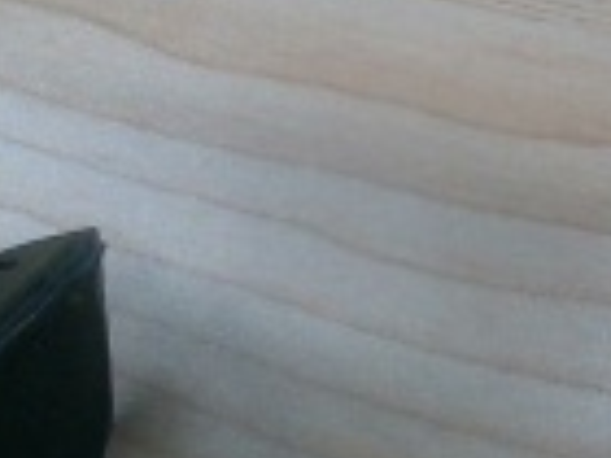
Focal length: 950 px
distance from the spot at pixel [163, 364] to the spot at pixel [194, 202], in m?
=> 0.021 metres
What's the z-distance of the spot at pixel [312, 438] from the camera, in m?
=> 0.103 metres
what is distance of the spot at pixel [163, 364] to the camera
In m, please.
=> 0.108 metres
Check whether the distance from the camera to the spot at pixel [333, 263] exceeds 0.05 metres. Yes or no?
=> yes
